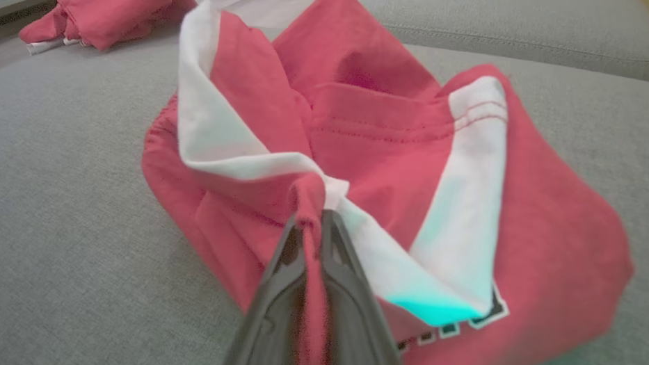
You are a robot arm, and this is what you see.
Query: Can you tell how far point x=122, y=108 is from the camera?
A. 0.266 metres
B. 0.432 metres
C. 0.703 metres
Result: A.
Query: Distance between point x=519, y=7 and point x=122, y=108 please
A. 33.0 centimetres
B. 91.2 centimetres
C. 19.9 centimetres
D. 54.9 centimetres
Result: D.
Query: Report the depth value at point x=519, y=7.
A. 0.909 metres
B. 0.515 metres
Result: B.
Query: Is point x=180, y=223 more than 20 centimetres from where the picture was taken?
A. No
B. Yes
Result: A.
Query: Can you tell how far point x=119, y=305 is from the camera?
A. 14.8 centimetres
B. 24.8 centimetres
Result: A.
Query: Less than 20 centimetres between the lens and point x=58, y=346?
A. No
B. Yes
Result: B.
